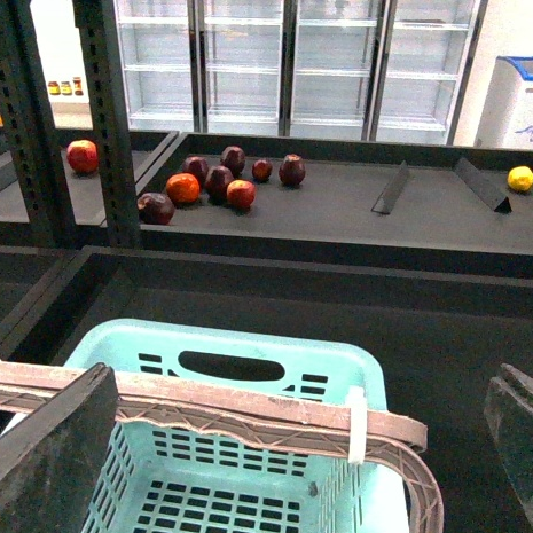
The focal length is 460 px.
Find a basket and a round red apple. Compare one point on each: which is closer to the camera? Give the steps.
Basket: pixel (174, 487), depth ≈ 51.7 cm
Round red apple: pixel (241, 191), depth ≈ 119.1 cm
Depths: 51.7 < 119.1
Closer to the camera: basket
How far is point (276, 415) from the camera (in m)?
0.23
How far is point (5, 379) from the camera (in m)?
0.26
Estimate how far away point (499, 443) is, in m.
0.09
